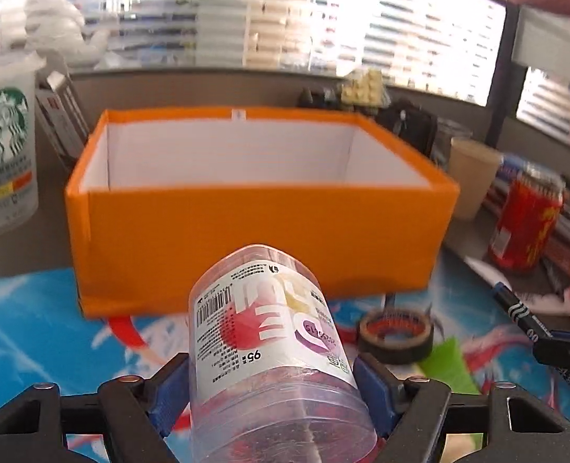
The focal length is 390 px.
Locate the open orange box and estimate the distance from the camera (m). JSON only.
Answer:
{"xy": [266, 229], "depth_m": 0.255}

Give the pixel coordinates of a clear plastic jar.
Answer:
[277, 365]

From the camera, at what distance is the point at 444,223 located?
30.2 cm

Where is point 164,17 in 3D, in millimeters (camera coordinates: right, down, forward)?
(-155, -284, 446)

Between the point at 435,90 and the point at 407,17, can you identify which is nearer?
the point at 407,17

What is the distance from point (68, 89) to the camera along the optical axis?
361 millimetres

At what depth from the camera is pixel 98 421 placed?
81 millimetres

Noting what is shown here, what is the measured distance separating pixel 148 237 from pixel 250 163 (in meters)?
0.223

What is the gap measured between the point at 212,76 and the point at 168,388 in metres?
0.478

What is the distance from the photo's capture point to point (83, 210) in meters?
0.216

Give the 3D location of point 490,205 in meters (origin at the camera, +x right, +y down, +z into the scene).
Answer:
(0.309, -0.044, 0.535)

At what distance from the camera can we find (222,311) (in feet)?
0.423

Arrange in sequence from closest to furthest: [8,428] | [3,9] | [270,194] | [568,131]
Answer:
[8,428]
[270,194]
[3,9]
[568,131]

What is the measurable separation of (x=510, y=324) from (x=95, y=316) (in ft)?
1.160

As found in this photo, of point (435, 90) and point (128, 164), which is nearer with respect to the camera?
point (128, 164)

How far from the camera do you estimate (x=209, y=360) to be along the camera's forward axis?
0.115 meters

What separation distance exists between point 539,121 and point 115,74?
0.694 meters

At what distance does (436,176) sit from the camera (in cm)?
31.9

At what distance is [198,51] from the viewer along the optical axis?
485 mm
